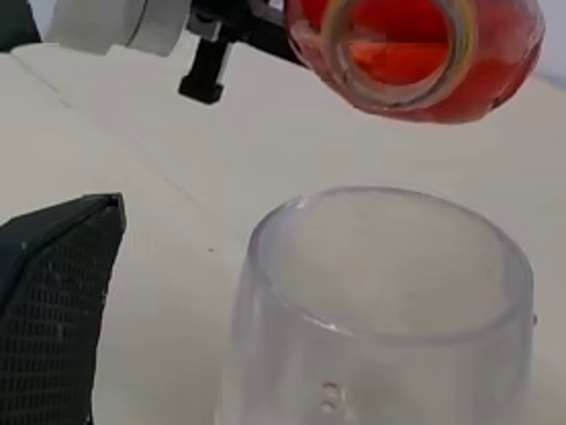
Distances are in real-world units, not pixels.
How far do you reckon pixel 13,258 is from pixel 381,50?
Roughly 4.6 in
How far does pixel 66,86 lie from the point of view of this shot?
Roughly 26.5 in
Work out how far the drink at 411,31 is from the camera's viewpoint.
Roughly 6.8 in
